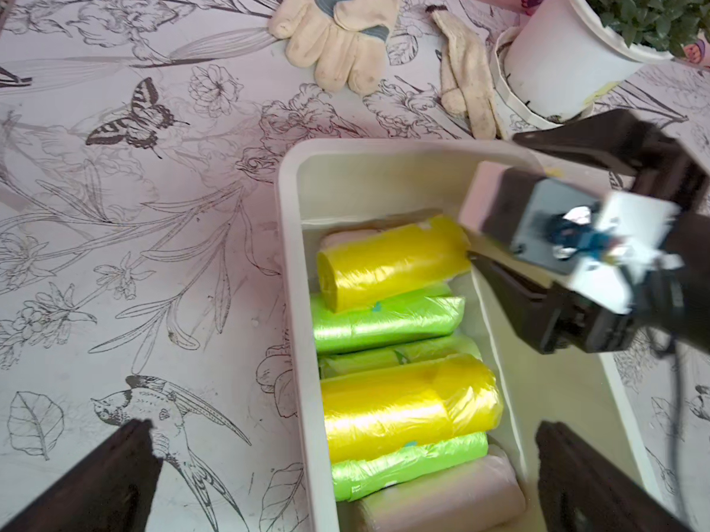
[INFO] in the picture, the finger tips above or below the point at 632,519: above
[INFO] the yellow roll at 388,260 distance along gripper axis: 7.3 inches
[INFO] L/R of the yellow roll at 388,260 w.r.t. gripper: right
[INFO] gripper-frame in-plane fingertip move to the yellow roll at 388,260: right: 1.1 inches, down: 2.7 inches
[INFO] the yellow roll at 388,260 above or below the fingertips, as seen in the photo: above
